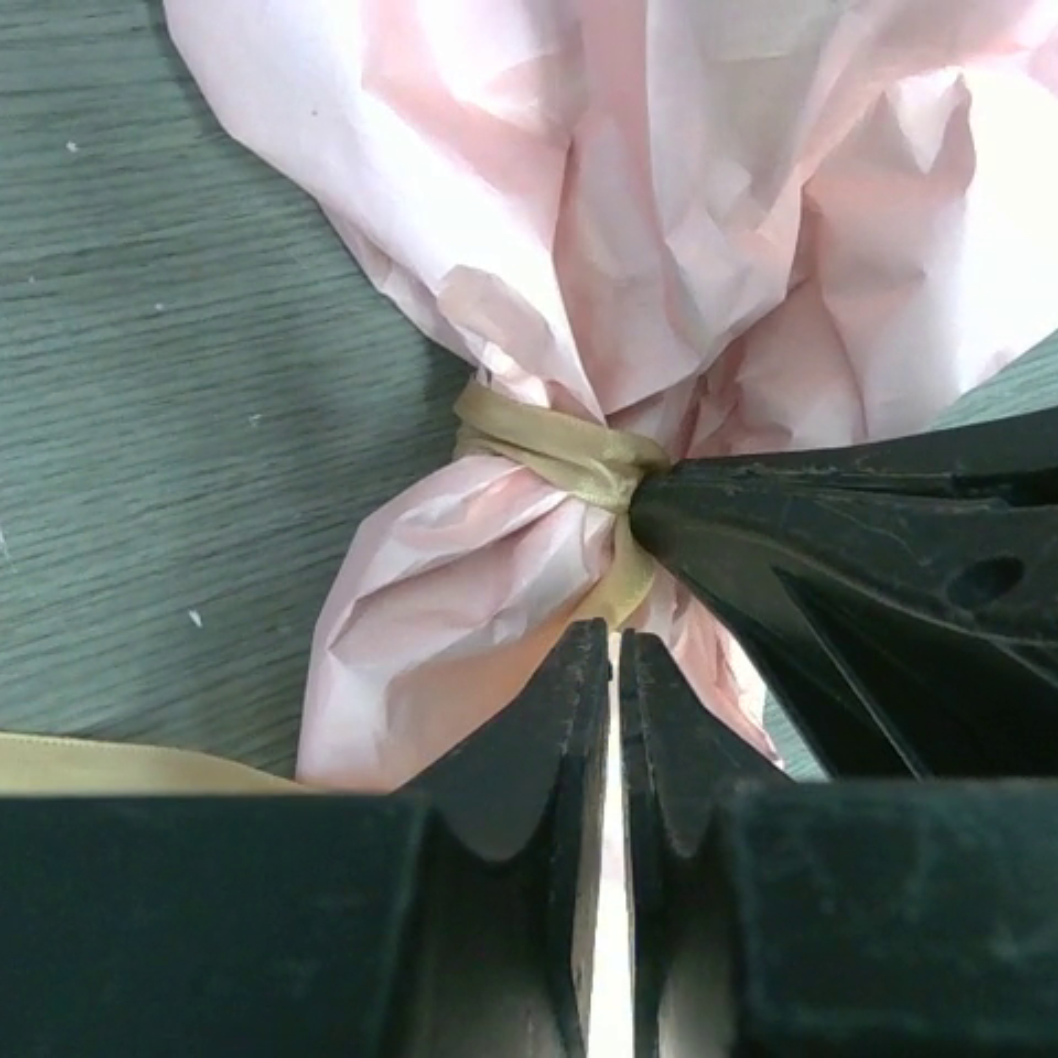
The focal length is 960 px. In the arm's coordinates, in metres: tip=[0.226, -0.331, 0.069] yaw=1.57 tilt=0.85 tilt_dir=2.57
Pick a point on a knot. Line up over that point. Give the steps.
Knot: at (589, 457)
Spot straight below the gripper: (565, 627)
Gap right in the picture ~ 0.004 m
Gap up in the picture ~ 0.028 m
Picture right, in the arm's axes = (cos(yaw), sin(yaw)) = (cos(1.57), sin(1.57)) = (0.001, 1.000)
Picture up, in the arm's axes = (-sin(yaw), cos(yaw)) = (-1.000, 0.001)
Move = gap right * picture right + gap up * picture up = 0.004 * (0.001, 1.000) + 0.028 * (-1.000, 0.001) = (-0.028, 0.004) m
New position = tip + move = (0.226, -0.331) + (-0.028, 0.004) = (0.198, -0.327) m
Distance to move = sqrt((-0.028)**2 + 0.004**2) = 0.028 m
Lined up already (within 0.02 m)? 0.028 >= 0.02, so no
